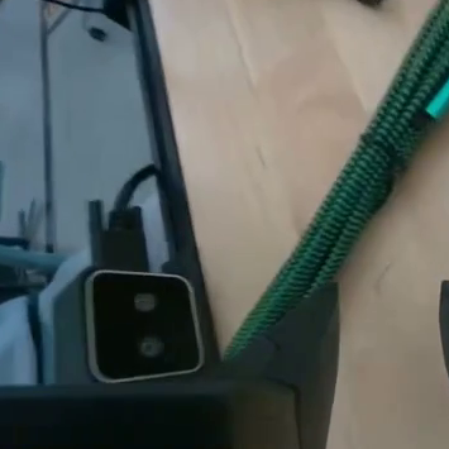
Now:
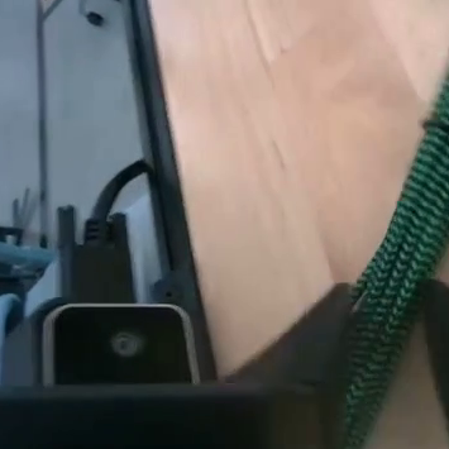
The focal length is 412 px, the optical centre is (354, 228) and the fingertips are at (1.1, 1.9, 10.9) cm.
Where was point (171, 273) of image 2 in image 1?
[180, 255]
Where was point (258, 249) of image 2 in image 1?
[246, 231]
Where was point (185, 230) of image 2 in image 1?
[188, 222]
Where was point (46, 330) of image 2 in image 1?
[87, 288]
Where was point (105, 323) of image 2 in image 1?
[129, 287]
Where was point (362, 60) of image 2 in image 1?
[324, 82]
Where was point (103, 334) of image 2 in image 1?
[128, 294]
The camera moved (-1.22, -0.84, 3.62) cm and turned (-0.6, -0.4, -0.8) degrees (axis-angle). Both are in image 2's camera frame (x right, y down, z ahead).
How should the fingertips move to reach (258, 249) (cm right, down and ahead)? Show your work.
Same point in image 1: (246, 231)
Lens distortion: small
Without the rotation = (246, 231) rotated by (0.6, 0.4, 0.8) degrees = (249, 225)
Shift in y = 225 - 249 = -24 px
Pixels from centre = 225 - 228 = -3 px
Depth = (focal length * move down - pixels from centre * move ahead) / shift = (412 * (-0.84) - (-3) * 3.62) / (-24) = (-346.08 - (-10.86)) / (-24) = -335.22 / (-24) = 14.0 cm
Right of the camera = (x - centre x) * depth / focal length = (258 - 354) * 14.0 / 412 = -3.3 cm
Down from the camera = (y - centre y) * depth / focal length = (249 - 228) * 14.0 / 412 = 0.7 cm
Offset = (right, down, depth) - fingertips = (-3.3, 0.7, 14.0) - (1.1, 1.9, 10.9) = (-4.4, -1.2, 3.1) cm
Between the fingers? no
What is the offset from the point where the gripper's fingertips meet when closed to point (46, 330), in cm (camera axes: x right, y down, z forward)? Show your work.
Same point in image 1: (87, 288)
Lens distortion: small
Without the rotation = (87, 288) rotated by (0.6, 0.4, 0.8) degrees = (91, 280)
Shift in y = 280 - 330 = -50 px
Pixels from centre = 280 - 228 = 52 px
Depth = (focal length * move down - pixels from centre * move ahead) / shift = (412 * (-0.84) - 52 * 3.62) / (-50) = (-346.08 - 188.24) / (-50) = -534.32 / (-50) = 10.7 cm
Right of the camera = (x - centre x) * depth / focal length = (46 - 354) * 10.7 / 412 = -8.0 cm
Down from the camera = (y - centre y) * depth / focal length = (330 - 228) * 10.7 / 412 = 2.6 cm
Offset = (right, down, depth) - fingertips = (-8.0, 2.6, 10.7) - (1.1, 1.9, 10.9) = (-9.1, 0.7, -0.2) cm
Between the fingers? no
